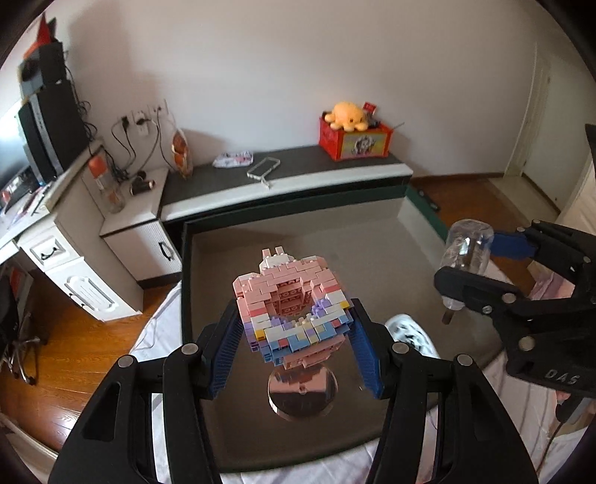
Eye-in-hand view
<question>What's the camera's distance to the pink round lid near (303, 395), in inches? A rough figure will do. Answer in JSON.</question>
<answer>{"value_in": 5}</answer>
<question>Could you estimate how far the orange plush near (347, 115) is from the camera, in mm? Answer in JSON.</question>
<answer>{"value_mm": 884}</answer>
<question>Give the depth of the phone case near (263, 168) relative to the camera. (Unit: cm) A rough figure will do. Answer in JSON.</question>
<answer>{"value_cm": 97}</answer>
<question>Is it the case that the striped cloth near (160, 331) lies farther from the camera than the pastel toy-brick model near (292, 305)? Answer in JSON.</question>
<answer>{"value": true}</answer>
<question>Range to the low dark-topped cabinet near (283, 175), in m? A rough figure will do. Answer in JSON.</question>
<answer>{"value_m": 0.94}</answer>
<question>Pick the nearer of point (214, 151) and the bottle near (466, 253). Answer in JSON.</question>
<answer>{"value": "bottle near (466, 253)"}</answer>
